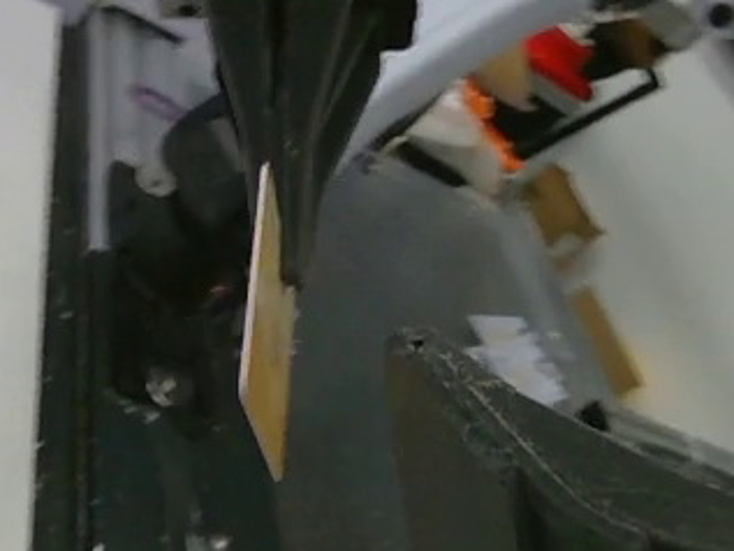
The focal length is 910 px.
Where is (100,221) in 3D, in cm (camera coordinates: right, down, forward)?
(-17.9, -3.7, 59.3)

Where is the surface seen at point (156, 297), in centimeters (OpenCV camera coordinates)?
(-13.4, 1.4, 56.7)

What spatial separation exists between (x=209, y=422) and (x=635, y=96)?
65.49 inches

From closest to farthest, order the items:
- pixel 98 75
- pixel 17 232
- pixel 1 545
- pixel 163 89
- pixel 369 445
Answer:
pixel 1 545 → pixel 17 232 → pixel 369 445 → pixel 98 75 → pixel 163 89

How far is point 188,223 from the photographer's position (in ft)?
1.749

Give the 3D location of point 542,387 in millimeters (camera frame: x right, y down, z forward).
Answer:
(153, 99, 842)

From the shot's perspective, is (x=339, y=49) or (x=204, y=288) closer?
(x=339, y=49)

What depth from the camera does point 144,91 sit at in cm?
73.1

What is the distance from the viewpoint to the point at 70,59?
703 millimetres

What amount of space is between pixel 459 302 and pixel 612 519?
2.633 feet

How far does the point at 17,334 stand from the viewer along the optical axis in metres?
0.493

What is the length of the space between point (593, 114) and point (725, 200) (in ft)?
2.217

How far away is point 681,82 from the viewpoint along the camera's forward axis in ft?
8.673

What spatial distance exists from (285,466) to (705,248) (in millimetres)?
2109

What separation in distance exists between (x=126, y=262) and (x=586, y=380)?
531mm

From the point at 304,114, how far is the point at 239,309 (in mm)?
393

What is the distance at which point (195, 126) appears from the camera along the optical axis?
52.2cm

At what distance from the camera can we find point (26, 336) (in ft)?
1.632

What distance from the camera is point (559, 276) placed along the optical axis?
1.071 meters

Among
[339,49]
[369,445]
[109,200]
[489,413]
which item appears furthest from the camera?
[369,445]

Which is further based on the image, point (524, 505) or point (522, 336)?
point (522, 336)

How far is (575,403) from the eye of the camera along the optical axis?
2.922 ft

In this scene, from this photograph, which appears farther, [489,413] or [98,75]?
[98,75]
